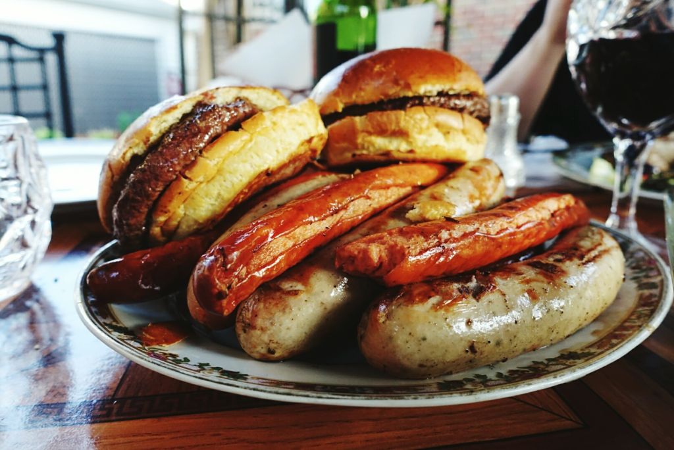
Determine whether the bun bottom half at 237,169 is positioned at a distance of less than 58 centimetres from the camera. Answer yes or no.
Yes
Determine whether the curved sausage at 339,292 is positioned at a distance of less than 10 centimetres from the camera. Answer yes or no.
No
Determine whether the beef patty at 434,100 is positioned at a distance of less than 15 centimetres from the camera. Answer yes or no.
No
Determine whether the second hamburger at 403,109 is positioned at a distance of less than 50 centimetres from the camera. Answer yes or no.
Yes
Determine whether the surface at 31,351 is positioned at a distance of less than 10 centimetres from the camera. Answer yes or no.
No
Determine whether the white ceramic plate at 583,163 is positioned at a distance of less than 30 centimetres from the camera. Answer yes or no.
No
